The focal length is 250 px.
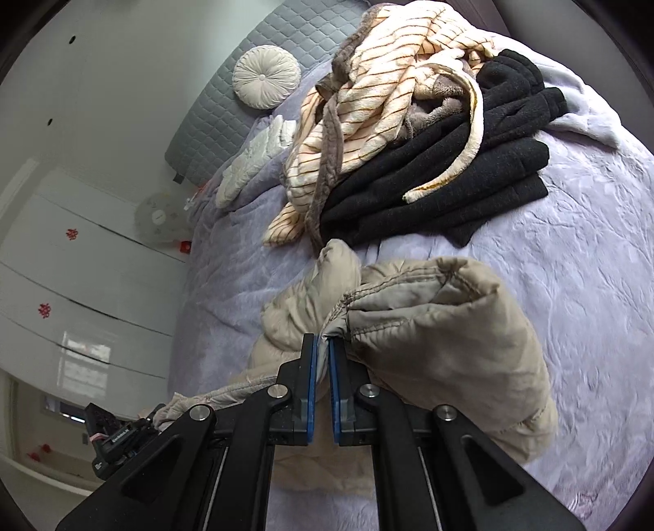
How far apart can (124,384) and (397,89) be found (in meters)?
2.12

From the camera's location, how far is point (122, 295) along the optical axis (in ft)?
5.01

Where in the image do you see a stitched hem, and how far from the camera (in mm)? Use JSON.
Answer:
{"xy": [409, 277], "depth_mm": 115}

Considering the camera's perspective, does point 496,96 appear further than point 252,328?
No

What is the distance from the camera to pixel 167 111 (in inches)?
45.36

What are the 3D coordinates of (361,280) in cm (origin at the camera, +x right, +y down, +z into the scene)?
(5.6, 0.3, 35.3)

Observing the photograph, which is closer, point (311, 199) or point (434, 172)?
point (434, 172)

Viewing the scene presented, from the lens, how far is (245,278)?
0.71 metres

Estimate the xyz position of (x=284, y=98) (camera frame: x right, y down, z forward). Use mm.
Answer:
(-180, -882, 993)

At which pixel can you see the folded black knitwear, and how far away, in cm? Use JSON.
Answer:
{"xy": [470, 172], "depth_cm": 25.4}

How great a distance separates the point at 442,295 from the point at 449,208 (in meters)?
0.24

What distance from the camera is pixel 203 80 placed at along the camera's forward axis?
1035 millimetres

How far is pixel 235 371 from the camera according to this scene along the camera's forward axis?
1.902 feet

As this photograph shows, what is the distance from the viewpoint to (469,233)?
0.28 metres

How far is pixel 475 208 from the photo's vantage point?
0.27 metres

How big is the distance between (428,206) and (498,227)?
0.10 meters

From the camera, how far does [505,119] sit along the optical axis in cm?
21.2

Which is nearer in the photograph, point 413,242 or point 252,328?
point 413,242

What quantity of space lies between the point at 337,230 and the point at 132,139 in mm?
1870
